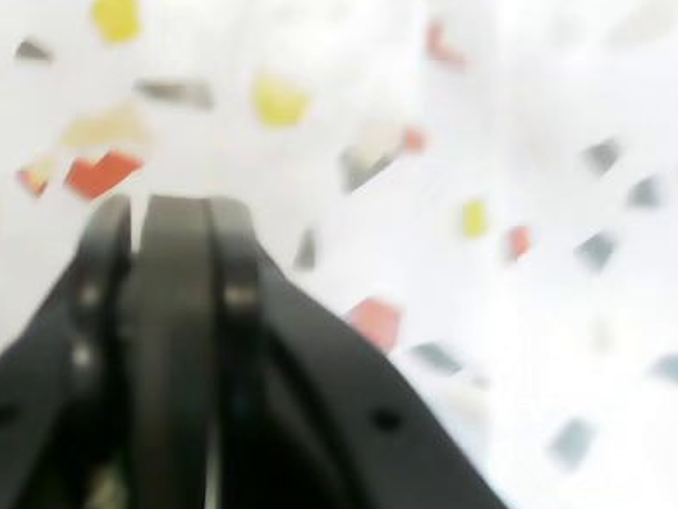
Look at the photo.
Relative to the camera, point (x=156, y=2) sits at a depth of 7.6 in.
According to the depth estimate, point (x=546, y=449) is 7.8 in from the camera.
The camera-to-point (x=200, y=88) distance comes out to 7.6 in.
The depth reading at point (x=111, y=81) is 7.6 in.
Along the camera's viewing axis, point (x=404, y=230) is 7.7 in out.
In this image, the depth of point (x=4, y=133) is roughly 7.7 in.
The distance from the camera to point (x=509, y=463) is 7.8 in.
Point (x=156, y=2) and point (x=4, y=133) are 1.6 in apart.
